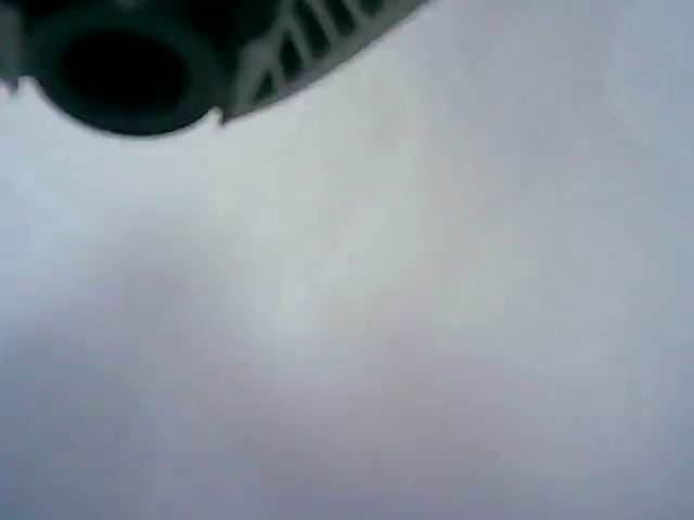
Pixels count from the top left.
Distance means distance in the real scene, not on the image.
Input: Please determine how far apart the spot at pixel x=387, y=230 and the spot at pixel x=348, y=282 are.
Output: Around 26 millimeters.
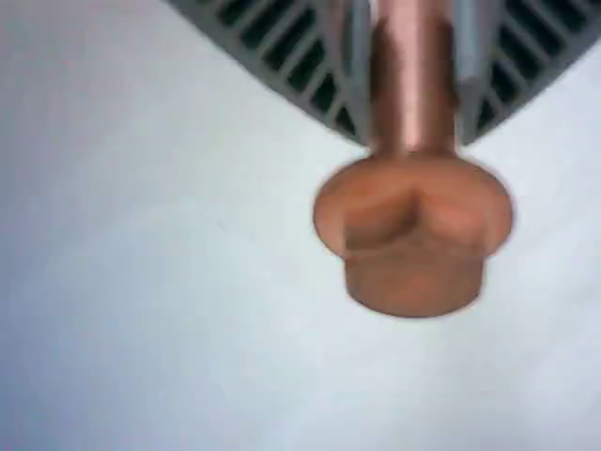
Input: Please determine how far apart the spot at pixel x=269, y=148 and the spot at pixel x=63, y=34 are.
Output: Around 79 millimeters.
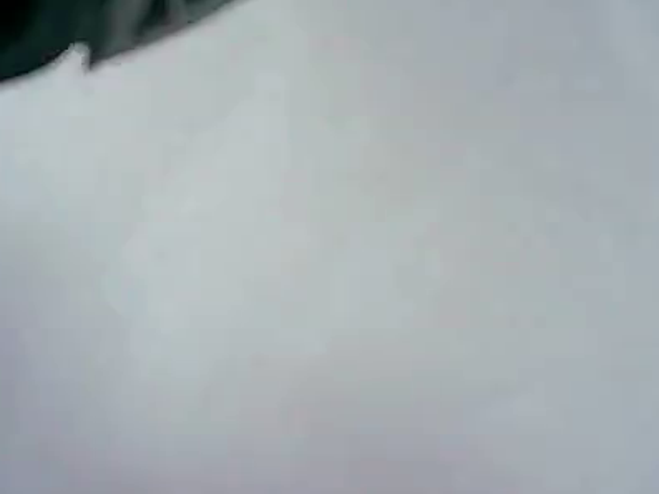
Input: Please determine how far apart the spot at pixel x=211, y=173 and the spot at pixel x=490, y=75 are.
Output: Around 62 millimeters.
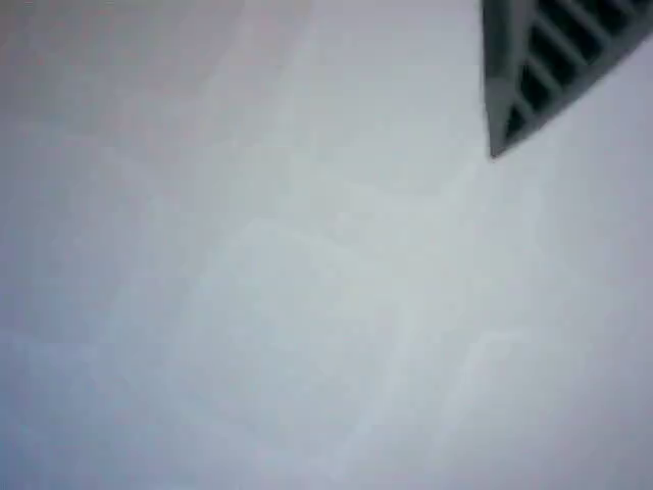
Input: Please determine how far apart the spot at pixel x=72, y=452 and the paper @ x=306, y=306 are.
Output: Around 156 millimeters.
